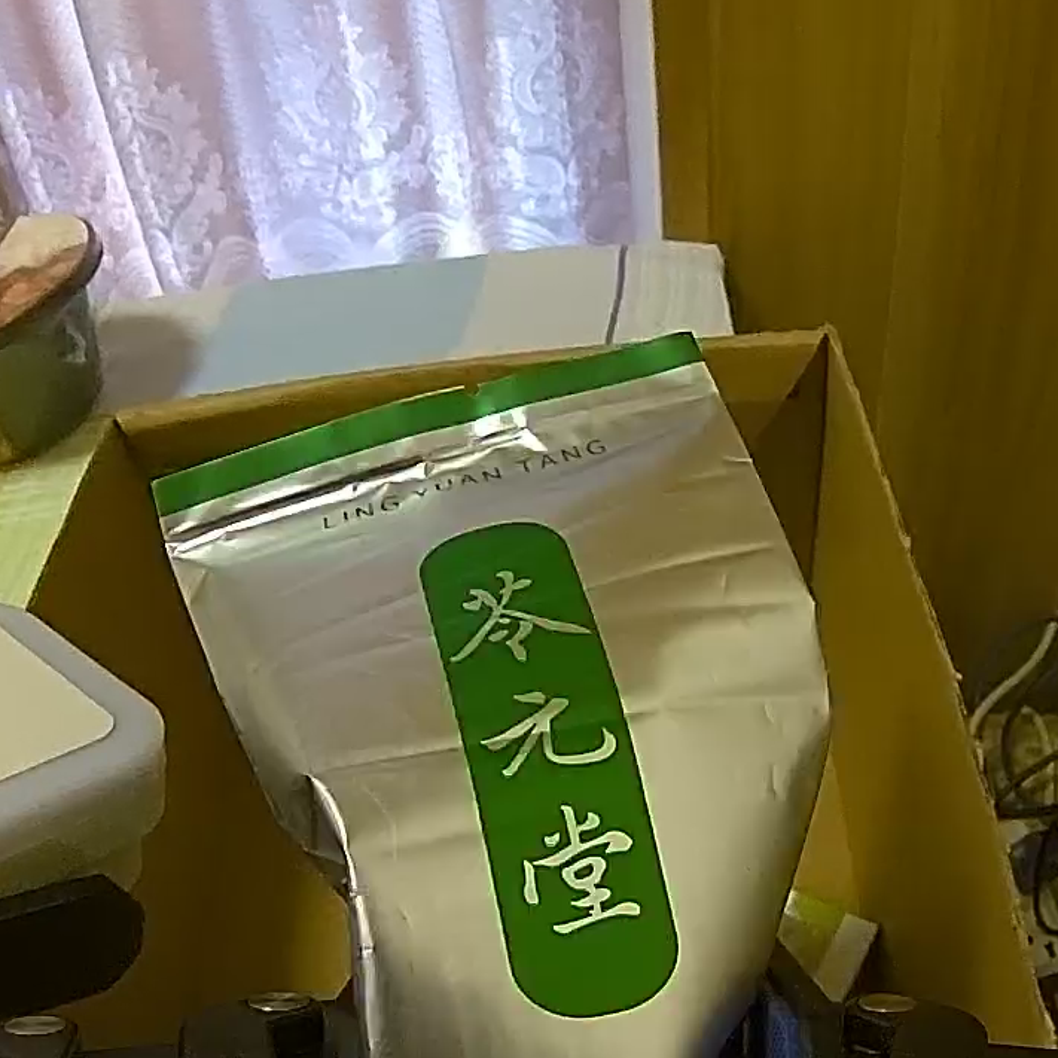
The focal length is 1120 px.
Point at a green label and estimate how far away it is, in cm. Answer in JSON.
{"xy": [587, 917], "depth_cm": 10.9}
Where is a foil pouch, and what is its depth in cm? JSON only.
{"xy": [512, 648], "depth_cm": 11.7}
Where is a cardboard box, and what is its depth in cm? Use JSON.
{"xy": [240, 917], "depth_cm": 33.1}
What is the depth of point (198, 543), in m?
0.13
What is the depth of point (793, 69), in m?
0.49
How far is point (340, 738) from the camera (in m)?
0.11
